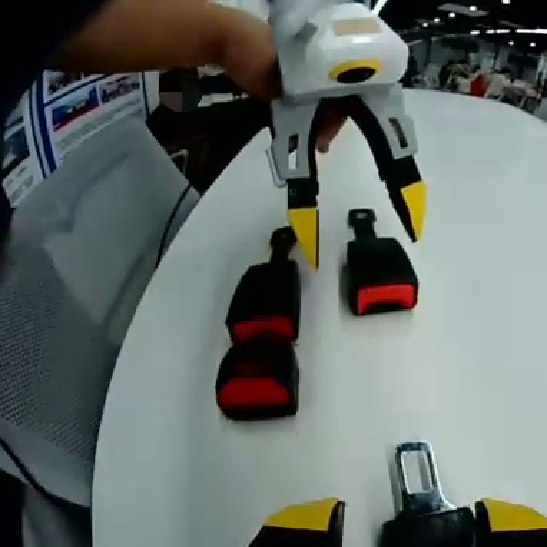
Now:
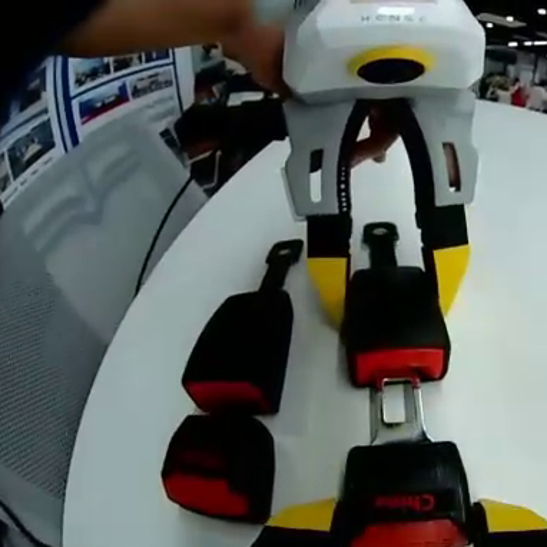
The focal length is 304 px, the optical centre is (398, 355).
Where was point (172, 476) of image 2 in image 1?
[226, 385]
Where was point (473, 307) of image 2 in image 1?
[432, 266]
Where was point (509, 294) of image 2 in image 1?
[459, 256]
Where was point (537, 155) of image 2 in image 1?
[490, 143]
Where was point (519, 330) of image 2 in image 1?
[466, 280]
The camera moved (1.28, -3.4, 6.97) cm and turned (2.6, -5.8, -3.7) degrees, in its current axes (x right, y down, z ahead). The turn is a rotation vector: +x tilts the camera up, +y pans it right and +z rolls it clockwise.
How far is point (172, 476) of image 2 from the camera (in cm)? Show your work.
In image 1: (226, 385)
Lens distortion: too large to triangulate
Depth ≈ 9.7 cm
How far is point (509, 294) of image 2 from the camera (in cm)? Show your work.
In image 1: (459, 256)
Lens distortion: too large to triangulate
Depth ≈ 20.9 cm
